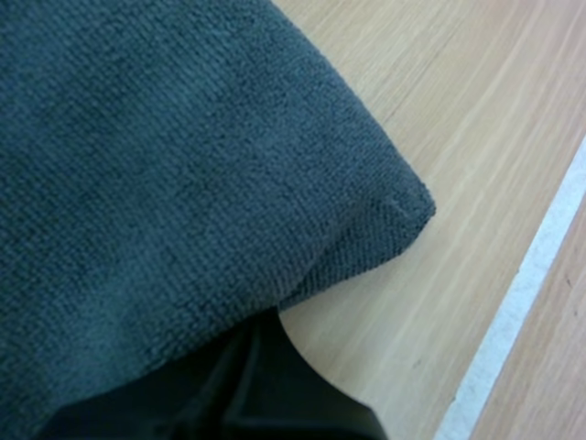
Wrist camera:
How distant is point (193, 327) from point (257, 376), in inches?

0.9 inches

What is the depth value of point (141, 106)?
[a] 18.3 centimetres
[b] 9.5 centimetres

b

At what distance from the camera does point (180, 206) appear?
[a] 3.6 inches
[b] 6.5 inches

a

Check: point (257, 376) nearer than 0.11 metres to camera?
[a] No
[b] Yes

b

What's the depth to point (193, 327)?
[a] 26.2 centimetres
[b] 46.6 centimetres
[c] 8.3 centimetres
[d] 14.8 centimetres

c

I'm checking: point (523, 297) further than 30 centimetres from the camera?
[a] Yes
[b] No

b

